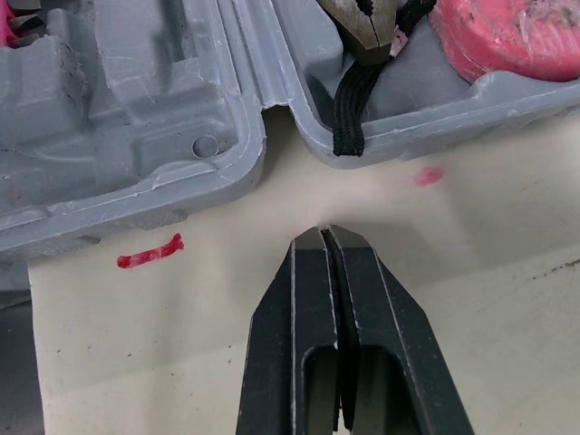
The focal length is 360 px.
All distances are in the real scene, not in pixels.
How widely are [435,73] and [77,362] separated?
0.462 ft

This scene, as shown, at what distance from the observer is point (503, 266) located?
0.10 meters

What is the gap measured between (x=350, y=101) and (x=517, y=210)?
0.06 m

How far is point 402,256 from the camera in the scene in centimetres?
10.6

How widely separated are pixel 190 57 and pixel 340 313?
9.9 centimetres

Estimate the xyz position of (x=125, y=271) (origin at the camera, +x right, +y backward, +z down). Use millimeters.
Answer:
(-51, -108, 16)

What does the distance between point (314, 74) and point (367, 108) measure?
19 millimetres

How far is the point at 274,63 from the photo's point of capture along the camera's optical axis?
102mm

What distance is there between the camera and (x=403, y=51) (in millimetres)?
116

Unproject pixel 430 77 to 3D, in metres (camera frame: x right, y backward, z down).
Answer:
(0.044, -0.114, -0.046)

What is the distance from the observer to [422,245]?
0.11m

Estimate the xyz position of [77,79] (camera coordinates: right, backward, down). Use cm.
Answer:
(-6.8, -11.2, -4.5)

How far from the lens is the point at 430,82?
11.3cm

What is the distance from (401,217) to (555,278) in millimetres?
48

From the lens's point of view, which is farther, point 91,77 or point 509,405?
point 91,77

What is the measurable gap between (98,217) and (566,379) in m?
0.13

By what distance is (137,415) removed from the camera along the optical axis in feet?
0.33

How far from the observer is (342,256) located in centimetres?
7.7

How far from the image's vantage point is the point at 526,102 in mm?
94
